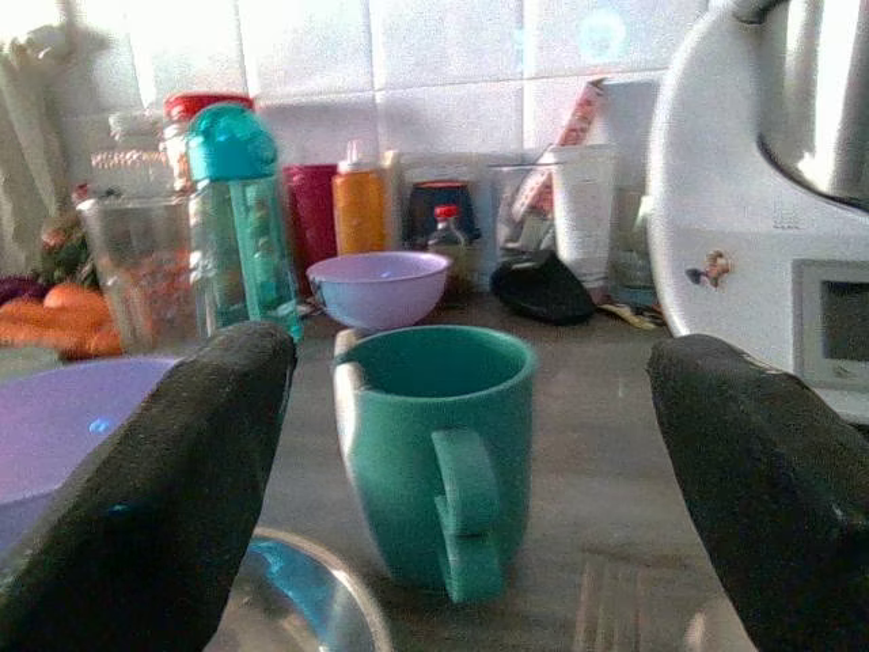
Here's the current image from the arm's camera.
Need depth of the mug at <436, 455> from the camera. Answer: About 187 mm from the camera.
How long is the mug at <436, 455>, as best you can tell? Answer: About 111 mm.
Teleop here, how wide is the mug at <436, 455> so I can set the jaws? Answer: That'd be about 71 mm.
